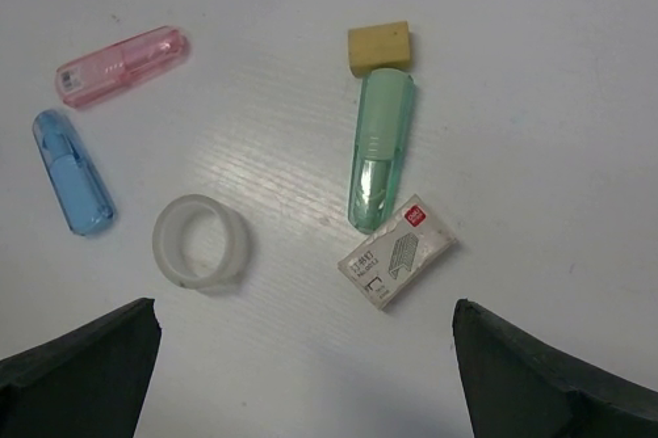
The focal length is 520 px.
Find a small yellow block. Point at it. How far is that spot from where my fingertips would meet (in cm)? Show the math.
Where the fingertips would meet: at (303, 313), depth: about 14.9 cm
Small yellow block: at (378, 46), depth: about 26.9 cm
Forward = object depth - fingertip depth = 26.9 - 14.9 = 12.0 cm
Right of the fingertips: about 3.4 cm
Down from the fingertips: about -12.4 cm
Total distance = sqrt(forward^2 + right^2 + down^2) = sqrt(12.0^2 + 3.4^2 + (-12.4)^2) = 17.6 cm
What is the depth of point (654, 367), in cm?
23.7
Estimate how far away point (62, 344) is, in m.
0.106
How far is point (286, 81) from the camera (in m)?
0.291
